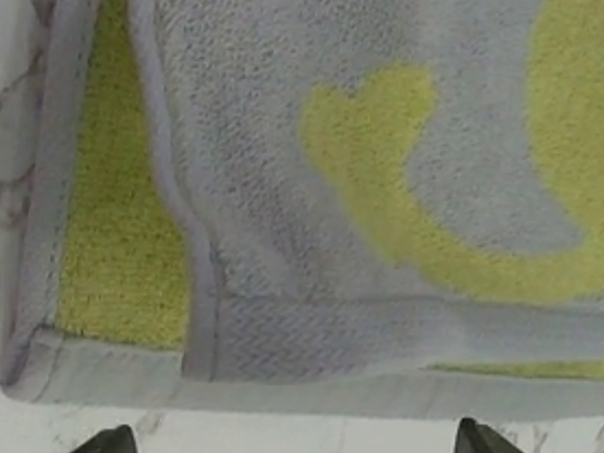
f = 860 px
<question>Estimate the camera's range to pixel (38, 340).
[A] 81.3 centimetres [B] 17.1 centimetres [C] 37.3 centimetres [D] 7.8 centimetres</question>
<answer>B</answer>
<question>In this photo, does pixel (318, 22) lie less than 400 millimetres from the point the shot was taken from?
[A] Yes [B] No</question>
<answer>A</answer>
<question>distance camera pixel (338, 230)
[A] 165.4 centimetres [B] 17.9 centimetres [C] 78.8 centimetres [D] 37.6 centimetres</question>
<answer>B</answer>
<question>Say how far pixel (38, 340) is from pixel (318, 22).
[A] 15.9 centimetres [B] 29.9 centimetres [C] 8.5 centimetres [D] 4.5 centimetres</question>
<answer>C</answer>
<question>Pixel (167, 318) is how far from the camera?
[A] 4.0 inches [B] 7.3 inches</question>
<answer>B</answer>
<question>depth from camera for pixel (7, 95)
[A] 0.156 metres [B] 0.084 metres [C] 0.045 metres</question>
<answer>A</answer>
